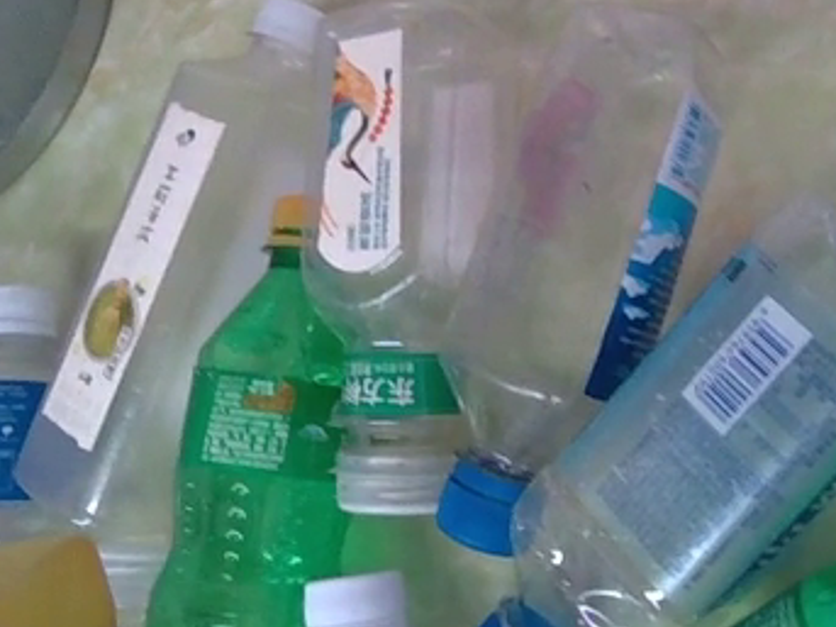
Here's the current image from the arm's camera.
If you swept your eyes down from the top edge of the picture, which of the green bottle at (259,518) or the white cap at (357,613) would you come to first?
the green bottle
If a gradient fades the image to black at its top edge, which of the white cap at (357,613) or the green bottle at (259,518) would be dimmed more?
the green bottle
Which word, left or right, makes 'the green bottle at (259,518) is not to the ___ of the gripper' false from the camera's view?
left
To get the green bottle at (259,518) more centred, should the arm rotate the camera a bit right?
no
